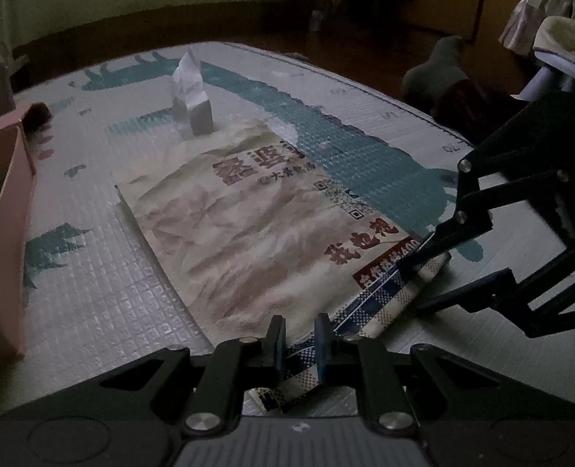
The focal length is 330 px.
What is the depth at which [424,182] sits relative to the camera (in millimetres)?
302

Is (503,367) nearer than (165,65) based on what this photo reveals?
Yes

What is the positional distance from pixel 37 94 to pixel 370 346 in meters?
0.781

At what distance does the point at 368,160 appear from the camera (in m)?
0.323

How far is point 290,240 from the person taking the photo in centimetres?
21.4

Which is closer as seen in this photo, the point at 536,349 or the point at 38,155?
the point at 536,349

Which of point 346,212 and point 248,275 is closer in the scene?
point 248,275

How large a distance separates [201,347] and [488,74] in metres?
1.145

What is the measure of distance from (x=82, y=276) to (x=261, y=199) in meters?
0.140

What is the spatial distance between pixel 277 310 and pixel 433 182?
8.60 inches

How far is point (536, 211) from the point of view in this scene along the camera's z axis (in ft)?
0.943

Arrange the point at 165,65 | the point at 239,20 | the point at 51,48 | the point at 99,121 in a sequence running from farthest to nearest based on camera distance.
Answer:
the point at 239,20, the point at 51,48, the point at 165,65, the point at 99,121

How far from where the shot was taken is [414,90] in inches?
19.65

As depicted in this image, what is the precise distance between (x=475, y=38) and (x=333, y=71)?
66.6 cm

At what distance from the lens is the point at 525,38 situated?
589 mm

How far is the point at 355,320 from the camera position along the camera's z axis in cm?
17.4

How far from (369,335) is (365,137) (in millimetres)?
261

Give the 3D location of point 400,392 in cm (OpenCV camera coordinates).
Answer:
(2.7, 3.8, 6.9)

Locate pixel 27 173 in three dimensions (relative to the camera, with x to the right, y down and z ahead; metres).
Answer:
(-0.262, -0.063, 0.249)

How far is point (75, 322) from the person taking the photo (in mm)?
165

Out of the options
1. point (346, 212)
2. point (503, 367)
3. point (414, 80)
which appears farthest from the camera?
point (414, 80)

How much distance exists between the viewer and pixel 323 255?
0.209 metres

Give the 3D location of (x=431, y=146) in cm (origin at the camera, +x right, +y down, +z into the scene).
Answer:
(17.4, -10.8, 36.6)
